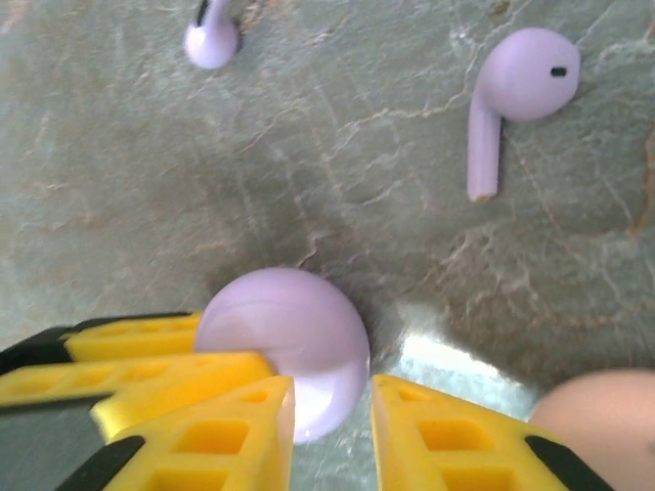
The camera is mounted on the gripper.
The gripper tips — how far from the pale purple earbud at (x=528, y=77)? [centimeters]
Approx. 7.6 cm.
